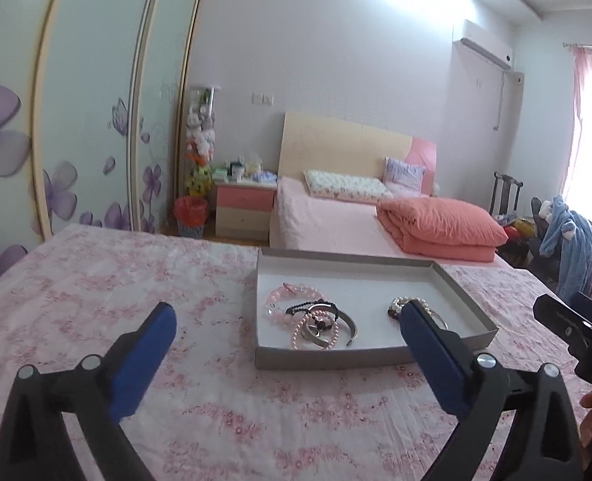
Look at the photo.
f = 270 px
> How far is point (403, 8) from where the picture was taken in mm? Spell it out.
One thousand seven hundred ten millimetres.
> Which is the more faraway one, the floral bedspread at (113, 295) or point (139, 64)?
Point (139, 64).
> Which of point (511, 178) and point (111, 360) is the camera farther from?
Point (511, 178).
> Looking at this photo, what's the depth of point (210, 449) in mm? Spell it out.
One hundred fifty-nine millimetres.
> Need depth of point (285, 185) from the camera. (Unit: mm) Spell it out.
Two thousand forty-eight millimetres.
